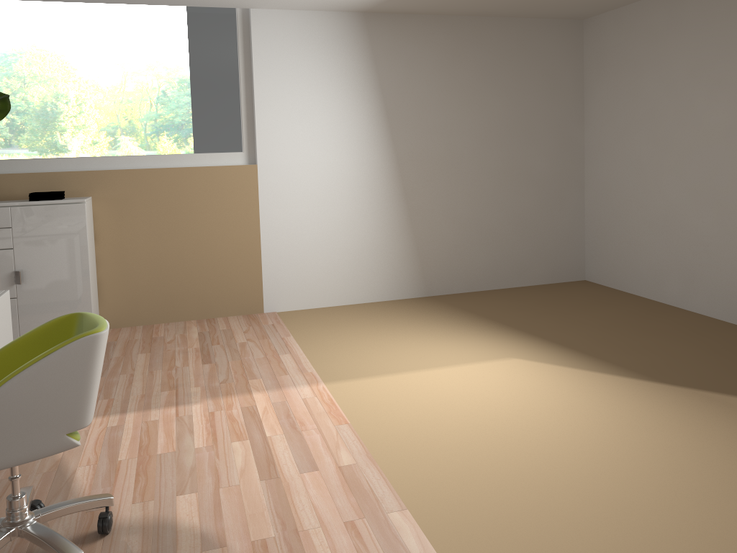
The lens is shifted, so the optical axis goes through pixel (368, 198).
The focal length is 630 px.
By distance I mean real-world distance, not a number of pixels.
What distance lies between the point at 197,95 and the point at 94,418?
2.87 m

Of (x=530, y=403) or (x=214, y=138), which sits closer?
(x=530, y=403)

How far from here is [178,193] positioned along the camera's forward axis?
5295mm

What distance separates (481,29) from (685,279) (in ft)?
9.36

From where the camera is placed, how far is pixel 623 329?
4.74 metres

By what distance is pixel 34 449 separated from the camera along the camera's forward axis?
2.04 metres

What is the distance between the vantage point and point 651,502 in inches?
95.9

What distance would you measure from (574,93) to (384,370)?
3725mm

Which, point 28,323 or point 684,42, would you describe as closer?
point 28,323

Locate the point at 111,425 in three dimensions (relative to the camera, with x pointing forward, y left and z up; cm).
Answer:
(330, 134, -119)

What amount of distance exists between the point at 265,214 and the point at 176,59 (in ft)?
4.95

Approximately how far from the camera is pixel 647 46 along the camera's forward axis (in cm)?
550

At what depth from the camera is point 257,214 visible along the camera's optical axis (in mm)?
5500

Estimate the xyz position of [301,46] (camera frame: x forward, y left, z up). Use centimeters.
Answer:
(552, 58, 132)

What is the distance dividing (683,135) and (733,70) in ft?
2.17

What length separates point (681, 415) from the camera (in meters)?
3.21

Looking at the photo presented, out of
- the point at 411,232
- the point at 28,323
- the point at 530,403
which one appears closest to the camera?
the point at 530,403

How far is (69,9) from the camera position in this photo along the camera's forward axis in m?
5.07

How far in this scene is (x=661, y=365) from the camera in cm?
394

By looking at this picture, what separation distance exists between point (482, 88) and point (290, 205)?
2.15 m

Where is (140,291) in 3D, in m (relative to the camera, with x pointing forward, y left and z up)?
(5.25, 1.89, -0.78)

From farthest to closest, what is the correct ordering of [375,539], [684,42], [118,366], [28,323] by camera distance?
[684,42] > [28,323] > [118,366] > [375,539]

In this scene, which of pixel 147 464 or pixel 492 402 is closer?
pixel 147 464
